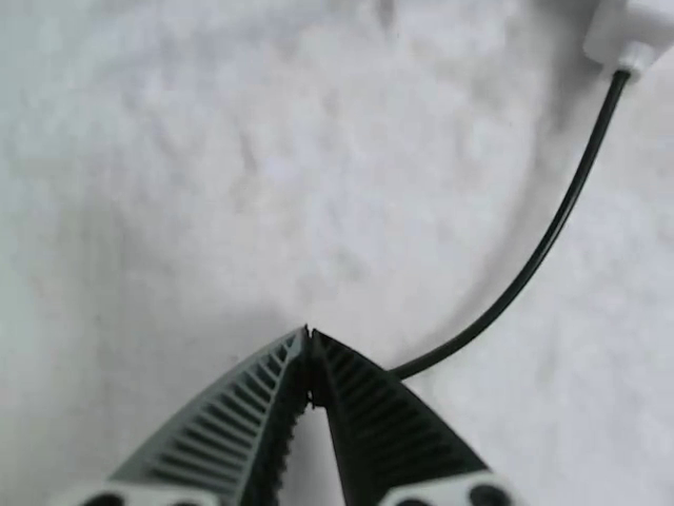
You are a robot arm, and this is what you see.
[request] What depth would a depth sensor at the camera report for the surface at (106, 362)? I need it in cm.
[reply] 15.5
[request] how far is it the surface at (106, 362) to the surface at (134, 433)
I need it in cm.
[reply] 2.5
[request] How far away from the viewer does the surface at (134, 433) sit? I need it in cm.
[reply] 14.9
